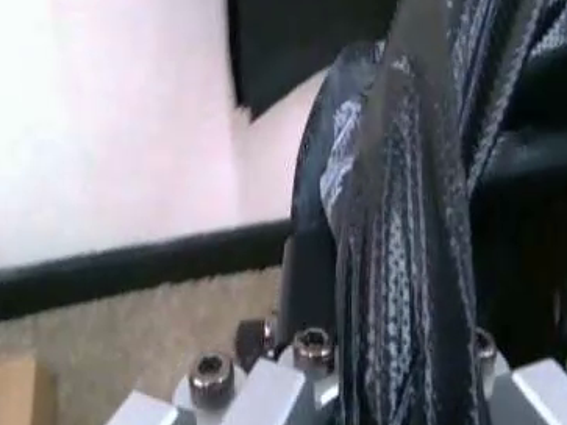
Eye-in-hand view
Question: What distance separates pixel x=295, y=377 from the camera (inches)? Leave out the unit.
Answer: 3.4

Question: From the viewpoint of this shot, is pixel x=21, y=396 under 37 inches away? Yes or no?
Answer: Yes

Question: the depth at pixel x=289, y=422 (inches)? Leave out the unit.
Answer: 3.1

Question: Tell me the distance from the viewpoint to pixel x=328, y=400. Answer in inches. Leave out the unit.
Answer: 3.6

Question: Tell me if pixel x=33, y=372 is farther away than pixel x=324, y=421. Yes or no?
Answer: Yes

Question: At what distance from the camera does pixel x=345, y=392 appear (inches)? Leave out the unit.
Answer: 3.6

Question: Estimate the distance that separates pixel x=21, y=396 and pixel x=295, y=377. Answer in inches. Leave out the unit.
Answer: 16.6

